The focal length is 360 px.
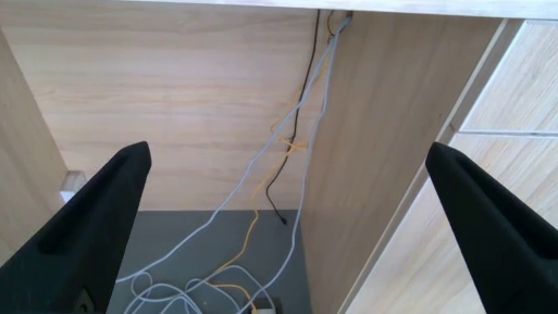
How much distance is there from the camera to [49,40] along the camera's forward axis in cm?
77.9

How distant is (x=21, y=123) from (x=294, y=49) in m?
0.640

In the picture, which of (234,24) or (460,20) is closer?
(460,20)

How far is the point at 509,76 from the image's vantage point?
34.2 cm

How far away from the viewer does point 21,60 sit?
805 mm

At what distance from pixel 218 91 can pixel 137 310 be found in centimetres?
64.2

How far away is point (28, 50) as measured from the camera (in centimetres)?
79.0

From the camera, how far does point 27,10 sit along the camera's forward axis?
0.733m

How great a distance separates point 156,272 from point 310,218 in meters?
0.482

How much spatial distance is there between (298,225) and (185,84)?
0.585m

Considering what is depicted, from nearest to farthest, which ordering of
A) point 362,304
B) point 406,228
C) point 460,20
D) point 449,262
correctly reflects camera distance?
point 460,20 < point 406,228 < point 449,262 < point 362,304

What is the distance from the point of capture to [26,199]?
83.4 centimetres

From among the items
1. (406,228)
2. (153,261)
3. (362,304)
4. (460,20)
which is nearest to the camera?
(460,20)

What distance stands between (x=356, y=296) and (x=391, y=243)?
18.7cm

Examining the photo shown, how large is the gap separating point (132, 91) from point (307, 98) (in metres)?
0.425

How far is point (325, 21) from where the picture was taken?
771mm

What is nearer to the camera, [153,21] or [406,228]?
[406,228]

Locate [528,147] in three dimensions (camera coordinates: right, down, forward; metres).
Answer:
(0.272, -0.010, 0.411)

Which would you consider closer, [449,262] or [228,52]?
[449,262]

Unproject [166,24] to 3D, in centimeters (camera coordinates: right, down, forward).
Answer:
(-23.4, -27.7, 77.3)

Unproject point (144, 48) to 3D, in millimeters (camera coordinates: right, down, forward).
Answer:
(-295, -237, 805)

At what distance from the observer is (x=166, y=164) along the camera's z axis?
105.7 centimetres

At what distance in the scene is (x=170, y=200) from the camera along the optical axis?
3.846 ft
